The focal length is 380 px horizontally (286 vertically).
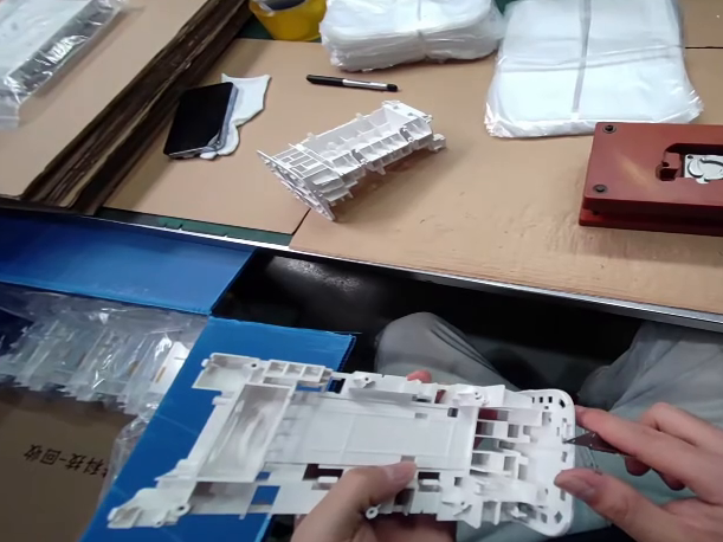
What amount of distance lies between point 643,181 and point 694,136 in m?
0.080

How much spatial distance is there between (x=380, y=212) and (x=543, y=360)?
76.2 centimetres

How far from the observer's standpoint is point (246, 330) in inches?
16.88

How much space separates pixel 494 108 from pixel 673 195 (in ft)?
0.835

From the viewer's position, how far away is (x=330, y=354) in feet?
1.112

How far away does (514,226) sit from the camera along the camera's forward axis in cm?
35.9

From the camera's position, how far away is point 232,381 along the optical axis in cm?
20.6

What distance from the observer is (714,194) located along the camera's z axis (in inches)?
9.13

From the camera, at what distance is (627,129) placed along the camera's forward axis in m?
0.290

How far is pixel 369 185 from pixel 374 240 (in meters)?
0.094

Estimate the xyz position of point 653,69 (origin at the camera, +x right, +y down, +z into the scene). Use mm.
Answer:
(322, -312, 356)

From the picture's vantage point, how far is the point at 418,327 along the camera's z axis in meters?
0.555

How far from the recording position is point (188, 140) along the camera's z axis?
1.923 ft

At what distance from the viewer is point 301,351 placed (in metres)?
0.360

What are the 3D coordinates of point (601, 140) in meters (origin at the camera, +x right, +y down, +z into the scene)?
(0.210, -0.160, 0.297)

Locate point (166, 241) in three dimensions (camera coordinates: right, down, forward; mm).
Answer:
(-230, -49, 606)

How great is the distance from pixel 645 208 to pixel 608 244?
60 millimetres

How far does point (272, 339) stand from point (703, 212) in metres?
0.403
